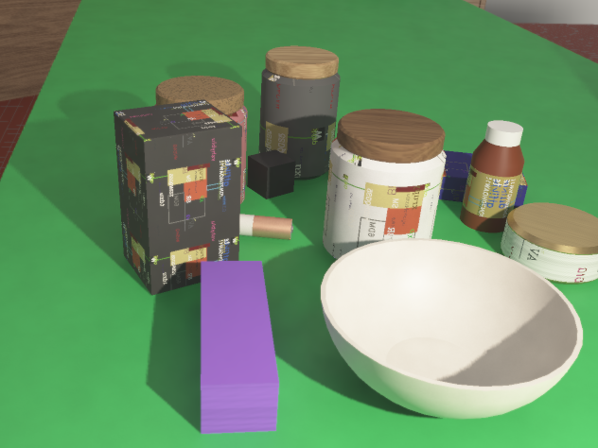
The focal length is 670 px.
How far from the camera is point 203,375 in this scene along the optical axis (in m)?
0.366

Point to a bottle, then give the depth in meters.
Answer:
(493,178), 0.586 meters

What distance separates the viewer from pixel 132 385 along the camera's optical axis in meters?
0.407

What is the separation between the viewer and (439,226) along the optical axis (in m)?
0.616

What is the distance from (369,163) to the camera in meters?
0.493

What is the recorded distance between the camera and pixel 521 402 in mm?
359

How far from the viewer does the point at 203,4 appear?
4.794ft

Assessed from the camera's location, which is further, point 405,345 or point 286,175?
point 286,175

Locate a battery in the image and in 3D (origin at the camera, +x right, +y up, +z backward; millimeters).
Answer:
[266, 227], at (-28, -3, -566)

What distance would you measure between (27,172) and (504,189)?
0.457 metres

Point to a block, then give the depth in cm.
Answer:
[237,350], 38.7 cm

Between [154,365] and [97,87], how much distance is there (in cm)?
58.9

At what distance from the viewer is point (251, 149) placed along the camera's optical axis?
749 millimetres

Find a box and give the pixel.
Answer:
(178, 190)

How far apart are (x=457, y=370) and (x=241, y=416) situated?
0.148 m

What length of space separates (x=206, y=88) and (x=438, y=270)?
255 mm

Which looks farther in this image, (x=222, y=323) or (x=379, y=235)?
(x=379, y=235)

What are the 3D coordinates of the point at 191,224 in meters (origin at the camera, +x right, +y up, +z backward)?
(-0.078, 0.000, -0.481)

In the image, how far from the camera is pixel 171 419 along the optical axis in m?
0.385

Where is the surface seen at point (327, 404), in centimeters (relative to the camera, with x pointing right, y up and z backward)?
(1.7, -10.9, -40.4)

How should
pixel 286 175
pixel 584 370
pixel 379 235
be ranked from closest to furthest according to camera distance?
pixel 584 370, pixel 379 235, pixel 286 175
